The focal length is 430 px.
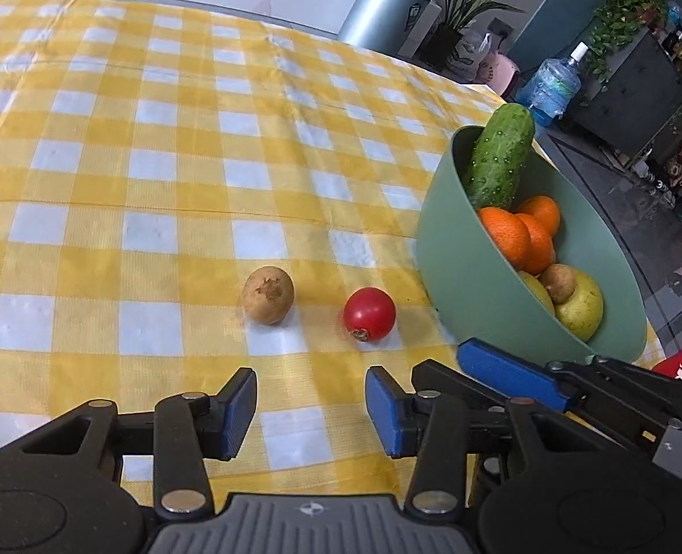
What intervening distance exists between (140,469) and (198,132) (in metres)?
0.221

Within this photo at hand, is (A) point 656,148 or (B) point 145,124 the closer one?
(B) point 145,124

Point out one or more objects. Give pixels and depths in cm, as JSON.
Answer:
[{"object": "green bowl", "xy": [452, 259], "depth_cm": 23.3}, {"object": "red tomato", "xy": [369, 315], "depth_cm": 22.2}, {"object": "metal bin", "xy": [382, 7], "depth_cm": 133.5}, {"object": "small brown fruit", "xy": [268, 295], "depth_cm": 20.0}, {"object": "checked tablecloth", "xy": [78, 150], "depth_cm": 21.9}]

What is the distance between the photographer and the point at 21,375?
0.141m

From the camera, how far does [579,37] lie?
2.112 metres

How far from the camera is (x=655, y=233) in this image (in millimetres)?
2450

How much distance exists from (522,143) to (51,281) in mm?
296

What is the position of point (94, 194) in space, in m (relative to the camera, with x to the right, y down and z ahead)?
(-0.137, -0.047, 0.208)

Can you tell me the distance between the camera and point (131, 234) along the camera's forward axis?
0.205 meters

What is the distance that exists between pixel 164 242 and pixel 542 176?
29.8cm

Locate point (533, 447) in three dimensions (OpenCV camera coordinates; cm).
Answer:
(3.9, 3.4, 7.4)

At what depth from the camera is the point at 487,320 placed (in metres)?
0.223

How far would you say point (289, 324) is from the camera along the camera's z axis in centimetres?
22.0

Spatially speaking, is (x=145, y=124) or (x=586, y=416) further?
(x=145, y=124)

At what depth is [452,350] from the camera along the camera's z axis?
0.859ft

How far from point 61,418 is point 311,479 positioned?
0.411ft

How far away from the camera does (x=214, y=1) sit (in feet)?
4.329

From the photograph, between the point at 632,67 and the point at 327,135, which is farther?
the point at 632,67
